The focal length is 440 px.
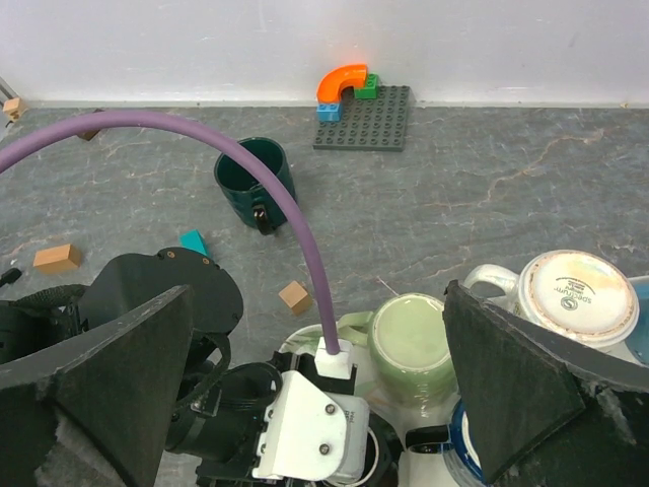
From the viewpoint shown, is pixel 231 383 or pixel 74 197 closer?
pixel 231 383

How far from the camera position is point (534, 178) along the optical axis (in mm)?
552

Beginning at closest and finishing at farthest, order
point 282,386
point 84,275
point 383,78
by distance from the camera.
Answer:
point 282,386, point 84,275, point 383,78

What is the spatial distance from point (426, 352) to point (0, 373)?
324 millimetres

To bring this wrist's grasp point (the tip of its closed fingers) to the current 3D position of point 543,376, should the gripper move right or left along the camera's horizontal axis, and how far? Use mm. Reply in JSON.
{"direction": "right", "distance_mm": 43}

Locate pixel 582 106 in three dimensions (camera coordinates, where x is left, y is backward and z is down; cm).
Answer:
(-36.7, -62.1, -19.5)

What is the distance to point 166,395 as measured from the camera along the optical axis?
12.2 cm

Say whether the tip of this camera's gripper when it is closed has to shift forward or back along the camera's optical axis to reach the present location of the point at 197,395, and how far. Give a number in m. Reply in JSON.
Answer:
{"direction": "forward", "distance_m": 0.089}

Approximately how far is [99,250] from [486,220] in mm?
512

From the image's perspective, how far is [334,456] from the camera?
225 mm

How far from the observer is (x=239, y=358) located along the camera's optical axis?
19.08 inches

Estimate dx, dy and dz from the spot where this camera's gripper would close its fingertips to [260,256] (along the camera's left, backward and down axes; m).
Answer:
(0.079, -0.405, -0.001)

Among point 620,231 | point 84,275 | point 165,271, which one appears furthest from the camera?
point 84,275

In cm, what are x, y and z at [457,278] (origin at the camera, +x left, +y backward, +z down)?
(-15.0, -49.5, 4.0)

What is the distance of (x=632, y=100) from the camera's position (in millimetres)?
607

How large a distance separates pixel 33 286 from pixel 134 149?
256mm

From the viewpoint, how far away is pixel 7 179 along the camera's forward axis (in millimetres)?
715

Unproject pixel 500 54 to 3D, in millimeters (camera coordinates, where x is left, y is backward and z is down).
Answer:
(-238, -592, -256)

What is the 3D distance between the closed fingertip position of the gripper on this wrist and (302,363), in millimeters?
154

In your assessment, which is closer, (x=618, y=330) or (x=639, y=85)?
(x=618, y=330)

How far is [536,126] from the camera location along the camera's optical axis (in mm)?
596

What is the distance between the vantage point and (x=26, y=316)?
22.7cm

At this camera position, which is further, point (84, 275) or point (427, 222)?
point (84, 275)

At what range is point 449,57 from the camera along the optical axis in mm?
610

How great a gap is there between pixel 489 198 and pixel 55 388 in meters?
0.543

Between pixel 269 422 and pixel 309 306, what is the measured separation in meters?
0.248

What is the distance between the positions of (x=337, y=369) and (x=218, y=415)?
79 millimetres
